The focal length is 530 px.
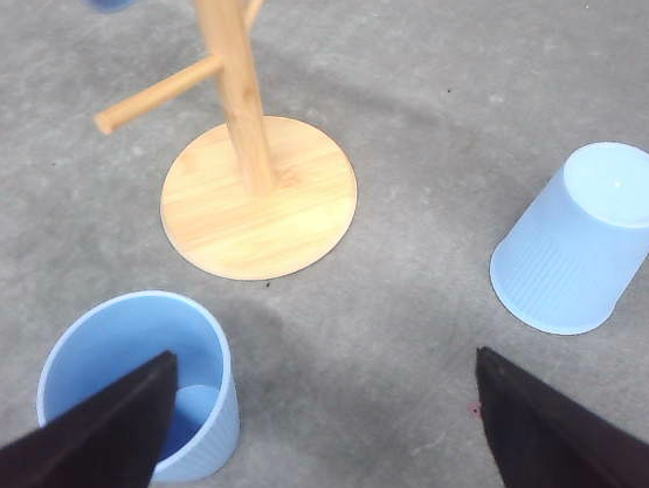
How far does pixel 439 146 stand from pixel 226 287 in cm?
20.6

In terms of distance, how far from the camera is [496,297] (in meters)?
0.362

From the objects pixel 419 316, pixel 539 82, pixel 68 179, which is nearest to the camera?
pixel 419 316

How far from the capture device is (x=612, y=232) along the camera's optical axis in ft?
0.877

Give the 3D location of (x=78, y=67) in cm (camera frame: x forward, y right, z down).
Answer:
(50.0, -23.0, -16.6)

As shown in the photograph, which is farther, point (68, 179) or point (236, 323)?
point (68, 179)

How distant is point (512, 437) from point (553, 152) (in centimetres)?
37.0

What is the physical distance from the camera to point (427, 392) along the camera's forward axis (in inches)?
13.01

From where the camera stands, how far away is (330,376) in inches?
13.29

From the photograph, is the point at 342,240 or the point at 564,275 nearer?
the point at 564,275

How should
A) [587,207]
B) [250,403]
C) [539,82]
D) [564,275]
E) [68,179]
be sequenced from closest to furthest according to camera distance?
[587,207]
[564,275]
[250,403]
[68,179]
[539,82]

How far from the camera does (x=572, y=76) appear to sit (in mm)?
469

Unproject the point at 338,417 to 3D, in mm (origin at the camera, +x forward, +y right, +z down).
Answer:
(325, 9, 106)

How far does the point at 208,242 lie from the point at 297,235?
6.4 cm

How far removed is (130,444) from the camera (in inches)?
3.89

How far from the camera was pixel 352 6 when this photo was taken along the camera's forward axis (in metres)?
0.531

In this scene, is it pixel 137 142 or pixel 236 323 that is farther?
pixel 137 142

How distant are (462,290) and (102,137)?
322 mm

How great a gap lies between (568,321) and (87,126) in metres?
0.408

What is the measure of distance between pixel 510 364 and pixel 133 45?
504mm

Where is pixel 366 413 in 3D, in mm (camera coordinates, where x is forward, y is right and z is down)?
(325, 26, 104)

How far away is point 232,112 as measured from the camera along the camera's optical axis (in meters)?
0.318

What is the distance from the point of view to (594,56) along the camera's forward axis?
481mm
